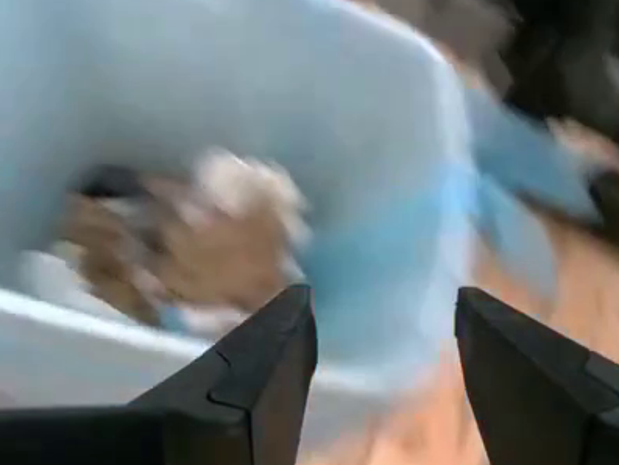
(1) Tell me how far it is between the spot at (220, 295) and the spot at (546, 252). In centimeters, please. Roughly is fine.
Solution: 43 cm
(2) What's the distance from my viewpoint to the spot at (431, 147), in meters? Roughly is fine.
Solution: 0.23 m
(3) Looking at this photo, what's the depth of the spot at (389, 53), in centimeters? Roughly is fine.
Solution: 25 cm
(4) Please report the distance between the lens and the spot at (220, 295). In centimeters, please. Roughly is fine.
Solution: 27 cm
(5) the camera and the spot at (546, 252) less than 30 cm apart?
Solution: no
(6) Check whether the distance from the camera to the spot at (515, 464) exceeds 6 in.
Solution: no
